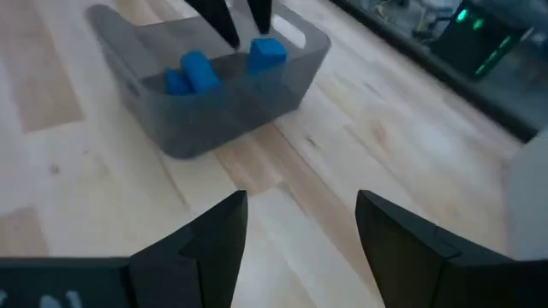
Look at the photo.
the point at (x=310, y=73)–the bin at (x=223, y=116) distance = 5 in
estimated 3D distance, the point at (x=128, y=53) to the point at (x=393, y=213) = 11 in
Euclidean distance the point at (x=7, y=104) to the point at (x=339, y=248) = 13 in
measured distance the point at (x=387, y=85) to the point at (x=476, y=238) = 10 in
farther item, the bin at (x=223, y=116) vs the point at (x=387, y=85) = the point at (x=387, y=85)
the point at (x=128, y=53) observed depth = 11 in
